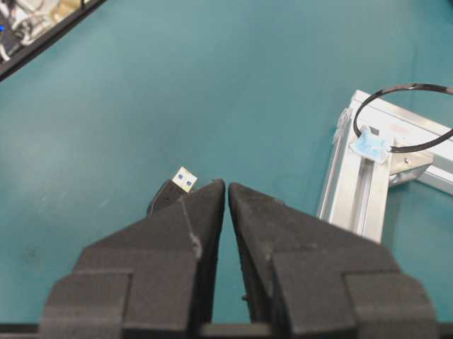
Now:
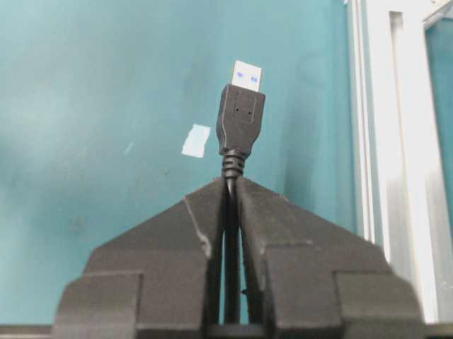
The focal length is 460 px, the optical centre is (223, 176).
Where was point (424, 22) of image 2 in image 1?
[392, 176]
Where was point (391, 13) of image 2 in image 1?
[366, 160]
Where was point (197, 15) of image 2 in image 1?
[203, 118]
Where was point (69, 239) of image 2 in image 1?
[19, 264]
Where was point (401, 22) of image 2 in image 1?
[372, 170]
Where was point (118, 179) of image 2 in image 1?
[83, 226]
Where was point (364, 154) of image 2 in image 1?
hidden
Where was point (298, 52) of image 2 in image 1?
[279, 171]
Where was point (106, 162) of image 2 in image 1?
[79, 210]
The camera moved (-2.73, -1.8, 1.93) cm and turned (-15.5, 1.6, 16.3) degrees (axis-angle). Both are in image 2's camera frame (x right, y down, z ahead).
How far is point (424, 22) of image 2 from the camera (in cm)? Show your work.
Same point in image 1: (392, 176)
Lens distortion: small
Without the rotation = (392, 176) rotated by (15.5, -1.6, -16.3) degrees = (361, 2)
Parallax in x = 361 - 424 = -63 px
Pixels from centre = 361 - 223 = 138 px
Depth = (focal length * move right - pixels from centre * move ahead) / parallax = (460 * (-2.73) - 138 * 1.93) / (-63) = (-1255.8 - 266.34) / (-63) = -1522.14 / (-63) = 24.2 cm
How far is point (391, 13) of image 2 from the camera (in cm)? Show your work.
Same point in image 1: (366, 160)
Lens distortion: small
Without the rotation = (366, 160) rotated by (15.5, -1.6, -16.3) degrees = (331, -7)
Parallax in x = 331 - 391 = -60 px
Pixels from centre = 331 - 223 = 108 px
Depth = (focal length * move right - pixels from centre * move ahead) / parallax = (460 * (-2.73) - 108 * 1.93) / (-60) = (-1255.8 - 208.44) / (-60) = -1464.24 / (-60) = 24.4 cm
